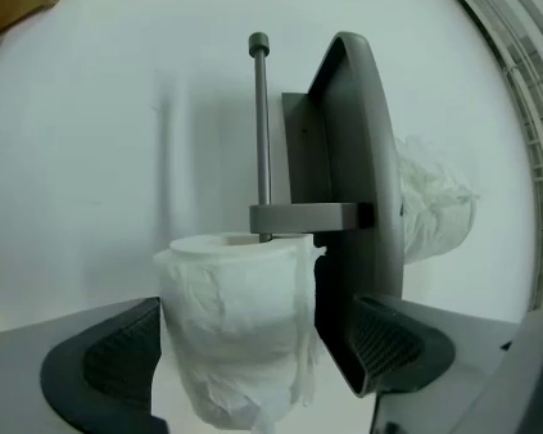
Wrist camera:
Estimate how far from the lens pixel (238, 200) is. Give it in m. Around 0.184 m.
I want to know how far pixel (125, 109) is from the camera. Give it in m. It's about 0.153 m away.
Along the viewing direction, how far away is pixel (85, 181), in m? Estimated at 0.144 m.
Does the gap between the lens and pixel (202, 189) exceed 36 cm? no
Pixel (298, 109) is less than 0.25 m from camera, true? yes
